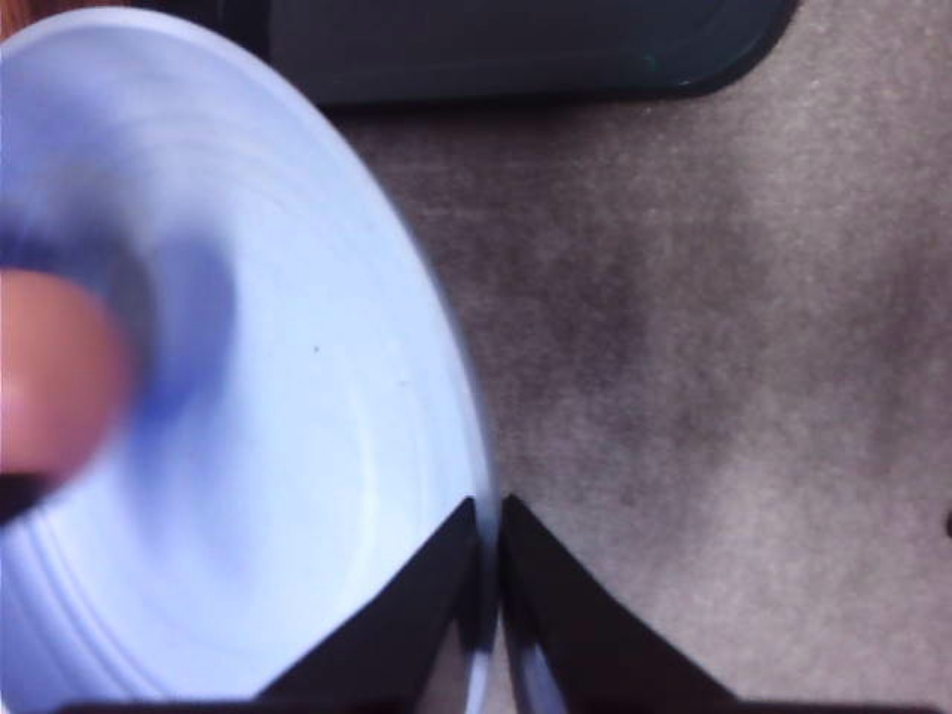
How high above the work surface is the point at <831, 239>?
0.0 cm

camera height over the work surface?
17.0 cm

